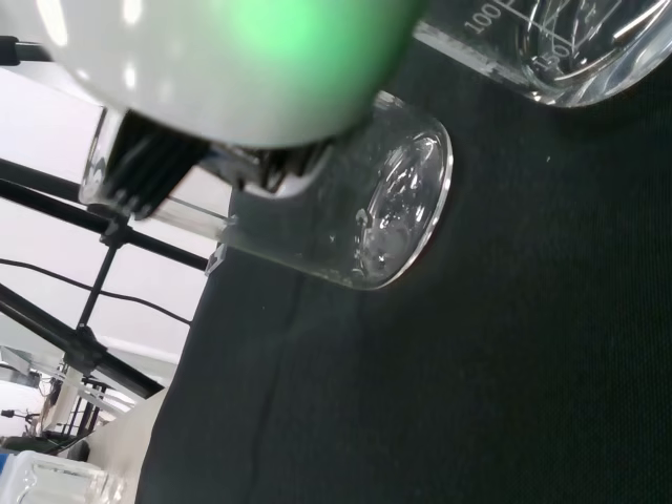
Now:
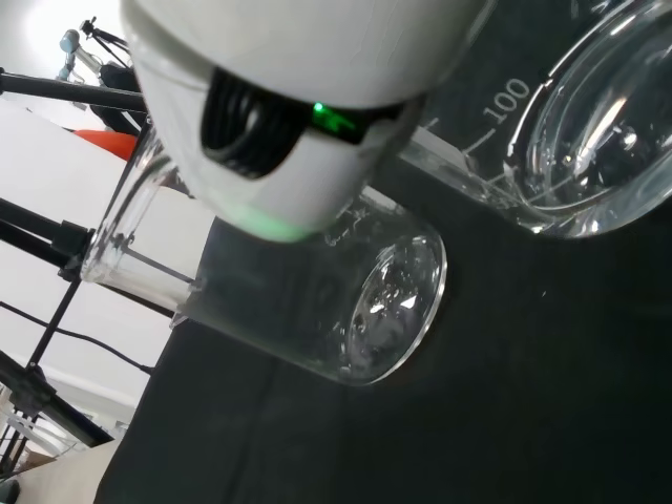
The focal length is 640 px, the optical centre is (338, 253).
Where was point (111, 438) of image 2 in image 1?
[163, 387]
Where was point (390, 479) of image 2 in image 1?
[407, 368]
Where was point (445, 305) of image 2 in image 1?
[452, 194]
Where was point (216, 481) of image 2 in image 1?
[254, 403]
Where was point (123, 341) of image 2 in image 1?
[174, 307]
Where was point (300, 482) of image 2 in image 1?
[328, 388]
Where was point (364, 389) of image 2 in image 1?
[381, 291]
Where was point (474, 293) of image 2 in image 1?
[478, 177]
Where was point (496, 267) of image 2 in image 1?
[499, 146]
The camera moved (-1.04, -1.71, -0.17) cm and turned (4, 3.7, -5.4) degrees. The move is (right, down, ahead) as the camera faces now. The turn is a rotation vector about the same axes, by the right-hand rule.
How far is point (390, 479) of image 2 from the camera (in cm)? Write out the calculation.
Same point in image 1: (407, 368)
Lens distortion: small
Corrected for the turn = (407, 368) rotated by (-4, -3.7, 5.4) degrees = (353, 418)
Shift in y = 418 - 479 = -61 px
Pixels from centre = 418 - 253 = 165 px
Depth = (focal length * move down - pixels from centre * move ahead) / shift = (640 * (-1.71) - 165 * (-0.17)) / (-61) = (-1094.4 - (-28.05)) / (-61) = -1066.35 / (-61) = 17.5 cm
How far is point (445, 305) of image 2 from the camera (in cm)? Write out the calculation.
Same point in image 1: (452, 194)
Lens distortion: small
Corrected for the turn = (452, 194) rotated by (-4, -3.7, 5.4) degrees = (412, 248)
Shift in y = 248 - 305 = -57 px
Pixels from centre = 248 - 253 = -5 px
Depth = (focal length * move down - pixels from centre * move ahead) / shift = (640 * (-1.71) - (-5) * (-0.17)) / (-57) = (-1094.4 - 0.85) / (-57) = -1095.25 / (-57) = 19.2 cm
